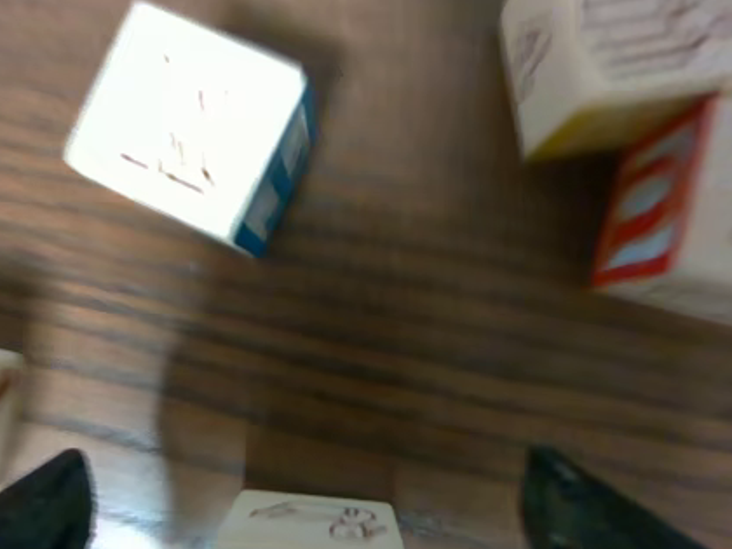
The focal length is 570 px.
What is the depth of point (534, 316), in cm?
11.3
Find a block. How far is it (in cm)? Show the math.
Location: (194, 133)
Edges: (158, 212), (239, 40)
Size in pixels = sqrt((239 - 158)^2 + (212 - 40)^2) = 190 px
Real size ≈ 3.1 cm
Depth = focal length * real size / size in pixels = 570 * 3.1 / 190 = 9.3 cm
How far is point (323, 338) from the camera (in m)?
0.116
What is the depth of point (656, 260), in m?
0.089
